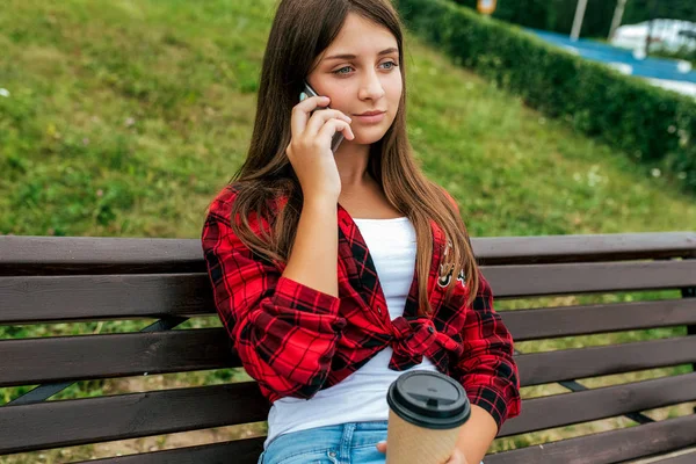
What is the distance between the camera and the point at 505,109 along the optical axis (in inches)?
340

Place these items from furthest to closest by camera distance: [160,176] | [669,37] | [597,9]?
[597,9], [669,37], [160,176]

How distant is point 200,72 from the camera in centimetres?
630

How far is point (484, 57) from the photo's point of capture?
11219 mm

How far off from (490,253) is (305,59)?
38.5 inches

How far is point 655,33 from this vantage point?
84.5ft

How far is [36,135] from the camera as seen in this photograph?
14.6ft

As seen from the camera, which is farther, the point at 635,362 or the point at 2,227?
the point at 2,227

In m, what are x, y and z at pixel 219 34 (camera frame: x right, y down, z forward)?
(-1.48, -2.29, 7.56)

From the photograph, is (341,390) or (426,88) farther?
(426,88)

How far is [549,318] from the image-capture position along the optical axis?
2371mm

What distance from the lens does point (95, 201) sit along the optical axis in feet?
12.8

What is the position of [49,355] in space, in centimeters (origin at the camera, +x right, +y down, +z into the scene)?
(-75, 31, 165)

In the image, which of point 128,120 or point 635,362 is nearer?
point 635,362

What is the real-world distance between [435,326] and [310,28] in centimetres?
88

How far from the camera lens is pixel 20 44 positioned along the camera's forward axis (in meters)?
5.84

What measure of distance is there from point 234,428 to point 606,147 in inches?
296

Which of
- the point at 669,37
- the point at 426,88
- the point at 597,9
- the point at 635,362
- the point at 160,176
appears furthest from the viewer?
the point at 597,9

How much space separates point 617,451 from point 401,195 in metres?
1.26

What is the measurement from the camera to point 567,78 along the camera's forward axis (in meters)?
10.1

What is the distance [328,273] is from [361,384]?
0.35 metres

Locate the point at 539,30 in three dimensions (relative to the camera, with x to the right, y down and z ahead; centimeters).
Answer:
(836, -876, 2844)

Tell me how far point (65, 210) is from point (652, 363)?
10.2 feet
